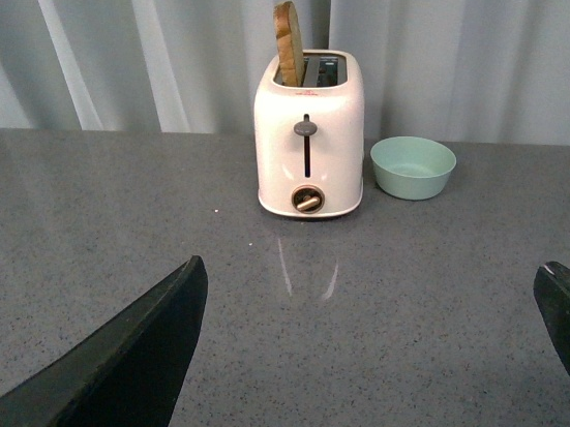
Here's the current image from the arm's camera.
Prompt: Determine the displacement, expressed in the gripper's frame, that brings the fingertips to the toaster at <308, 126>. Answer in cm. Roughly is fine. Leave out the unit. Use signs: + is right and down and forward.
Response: (-3, 9, 33)

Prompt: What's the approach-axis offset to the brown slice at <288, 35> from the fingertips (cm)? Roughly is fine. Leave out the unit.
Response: 42

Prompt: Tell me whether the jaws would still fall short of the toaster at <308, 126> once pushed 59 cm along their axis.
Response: no

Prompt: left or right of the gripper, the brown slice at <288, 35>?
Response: left

